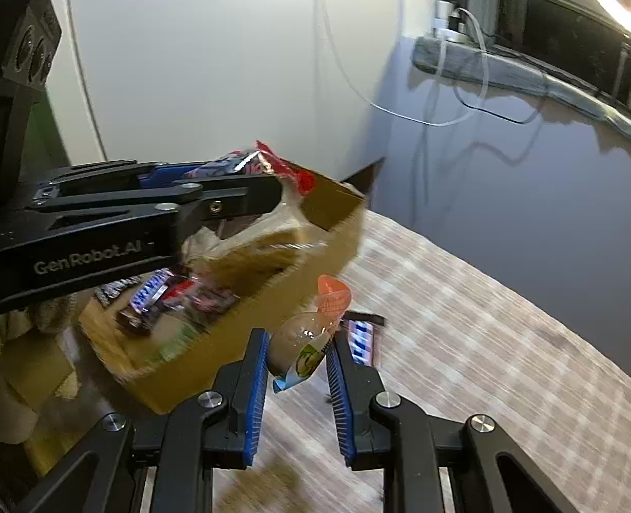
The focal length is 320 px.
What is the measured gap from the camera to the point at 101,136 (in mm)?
264

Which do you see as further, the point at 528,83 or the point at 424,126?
the point at 424,126

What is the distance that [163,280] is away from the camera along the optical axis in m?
0.26

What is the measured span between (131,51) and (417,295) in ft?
1.26

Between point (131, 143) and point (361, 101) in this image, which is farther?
point (361, 101)

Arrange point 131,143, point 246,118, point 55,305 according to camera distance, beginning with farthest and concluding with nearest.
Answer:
point 246,118 > point 131,143 > point 55,305

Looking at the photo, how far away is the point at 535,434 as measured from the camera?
180mm

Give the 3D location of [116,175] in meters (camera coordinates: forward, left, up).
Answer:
(0.136, 0.101, 0.042)

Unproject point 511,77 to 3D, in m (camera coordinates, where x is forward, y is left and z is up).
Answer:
(0.448, -0.380, 0.339)

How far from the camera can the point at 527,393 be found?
0.682 feet

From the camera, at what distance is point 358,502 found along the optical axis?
0.16 metres

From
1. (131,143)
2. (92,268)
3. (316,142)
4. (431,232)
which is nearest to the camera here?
(92,268)

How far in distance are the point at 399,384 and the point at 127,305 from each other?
9.33 inches

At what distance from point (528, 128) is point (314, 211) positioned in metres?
0.49

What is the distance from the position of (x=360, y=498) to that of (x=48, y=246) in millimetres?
213

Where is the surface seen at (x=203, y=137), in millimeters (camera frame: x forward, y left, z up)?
(371, 142, 155)

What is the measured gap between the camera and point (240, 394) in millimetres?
79

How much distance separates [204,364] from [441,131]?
66.3cm

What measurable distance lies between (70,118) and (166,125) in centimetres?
12.1

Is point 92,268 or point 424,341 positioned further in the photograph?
point 424,341

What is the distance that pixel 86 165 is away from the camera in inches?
5.40

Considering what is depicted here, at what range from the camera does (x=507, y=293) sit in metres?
0.29

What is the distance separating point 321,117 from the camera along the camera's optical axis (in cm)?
52.3
